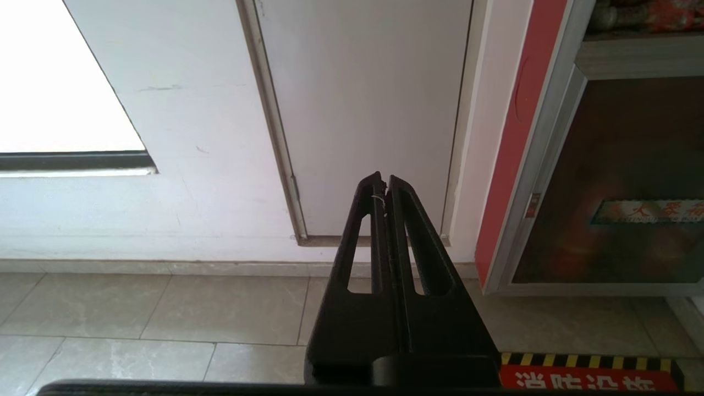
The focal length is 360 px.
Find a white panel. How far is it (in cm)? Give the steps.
Location: (362, 110)
Edges: (281, 117), (456, 117)
Size in pixels = 456 - 281 = 175 px
Real size ~ 49.6 cm
Distance from the camera = focal length * real size / size in pixels = 360 * 49.6 / 175 = 102.0 cm
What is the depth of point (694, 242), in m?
0.957
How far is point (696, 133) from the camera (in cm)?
75.1
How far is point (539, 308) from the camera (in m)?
1.260
